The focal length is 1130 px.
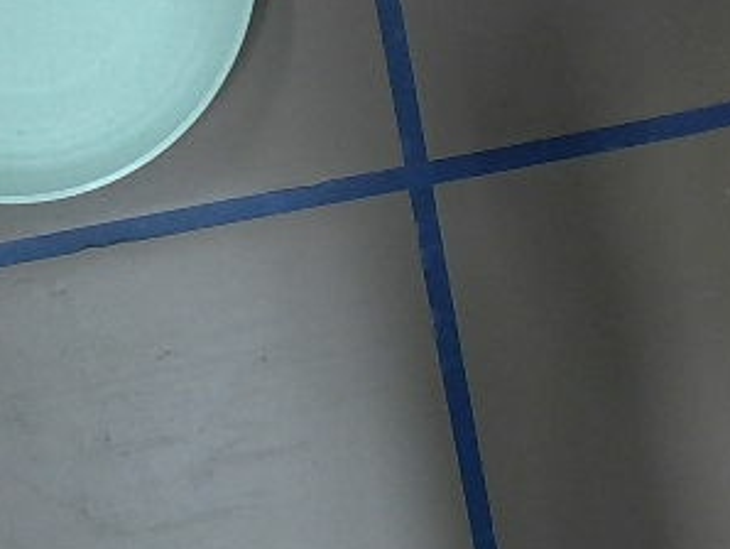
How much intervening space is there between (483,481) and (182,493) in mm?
132

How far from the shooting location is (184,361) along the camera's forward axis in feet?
1.588

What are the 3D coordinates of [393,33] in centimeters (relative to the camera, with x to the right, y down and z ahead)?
(1.1, -9.9, 46.6)

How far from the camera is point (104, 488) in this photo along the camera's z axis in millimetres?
492

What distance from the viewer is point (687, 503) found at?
49.9 cm

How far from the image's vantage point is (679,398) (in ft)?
1.612

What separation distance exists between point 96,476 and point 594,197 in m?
0.245

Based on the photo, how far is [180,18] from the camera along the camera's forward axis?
45.8cm

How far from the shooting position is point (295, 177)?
0.473m

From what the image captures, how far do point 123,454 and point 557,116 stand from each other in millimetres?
235

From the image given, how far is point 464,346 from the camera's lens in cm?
48.6

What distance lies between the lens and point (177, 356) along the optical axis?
0.484 m

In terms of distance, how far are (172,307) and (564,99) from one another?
18.6 cm

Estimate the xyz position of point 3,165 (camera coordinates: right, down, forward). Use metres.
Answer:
(-0.148, -0.045, 0.462)

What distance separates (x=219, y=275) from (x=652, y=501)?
0.699 feet

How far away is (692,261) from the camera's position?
1.583 feet

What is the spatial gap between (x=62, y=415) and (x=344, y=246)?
0.142 metres

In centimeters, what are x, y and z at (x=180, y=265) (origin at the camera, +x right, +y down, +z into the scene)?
(-7.8, -0.4, 47.8)
